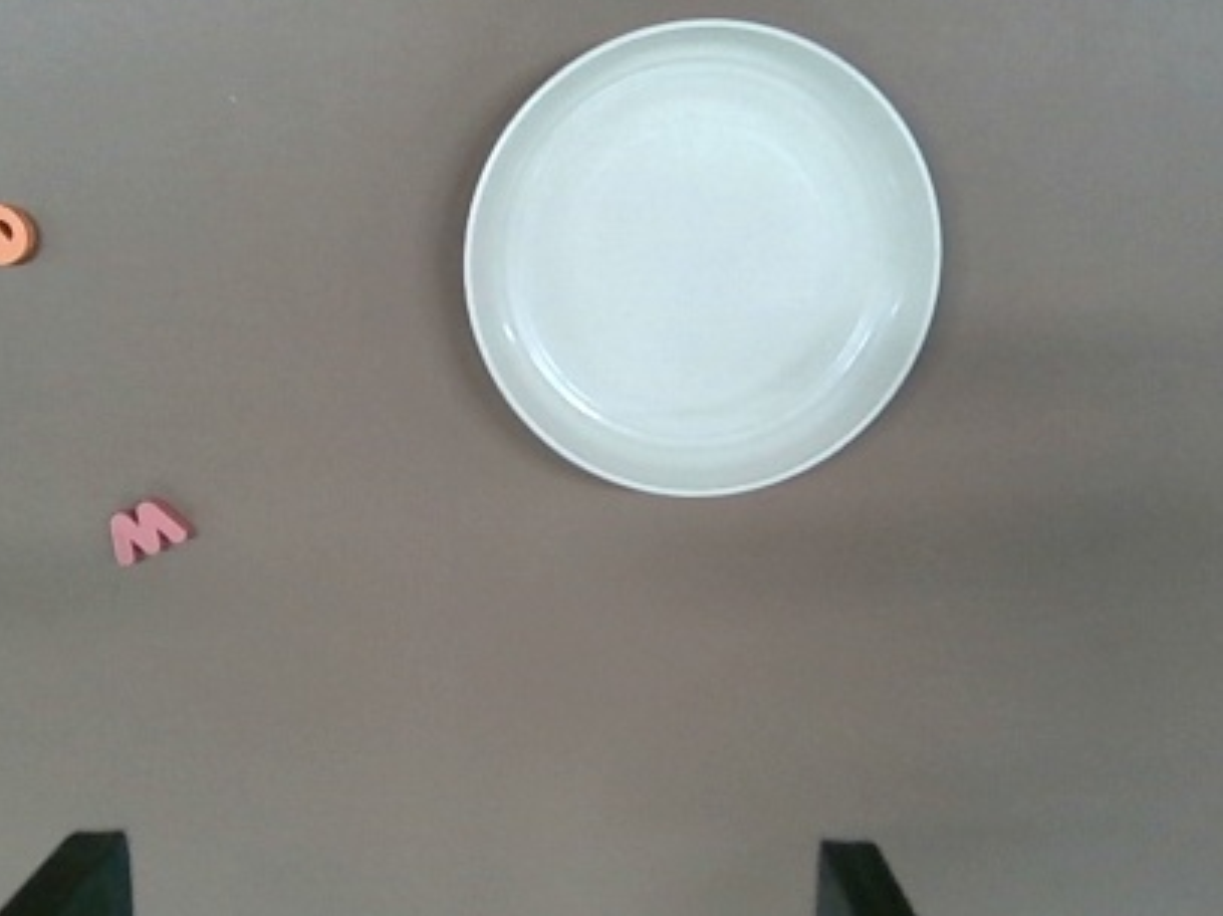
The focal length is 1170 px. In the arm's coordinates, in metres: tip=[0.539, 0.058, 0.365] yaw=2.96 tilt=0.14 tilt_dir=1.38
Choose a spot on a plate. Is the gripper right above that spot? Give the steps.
Plate: pixel (706, 233)
Going straight down, the gripper lands at: (529, 369)
Gap right in the picture ≈ 0.076 m
Gap up in the picture ≈ 0.057 m
Picture right, in the arm's axes = (cos(yaw), sin(yaw)) = (cos(2.96), sin(2.96)) = (-0.984, 0.181)
Picture up, in the arm's axes = (-sin(yaw), cos(yaw)) = (-0.181, -0.984)
Move = gap right * picture right + gap up * picture up = 0.076 * (-0.984, 0.181) + 0.057 * (-0.181, -0.984) = (-0.085, -0.042) m
Target = tip + move = (0.539, 0.058) + (-0.085, -0.042) = (0.454, 0.016) m
Distance to move = sqrt((-0.085)^2 + (-0.042)^2) = 0.095 m
Lined up (within 0.02 m)? 0.095 >= 0.02, so no
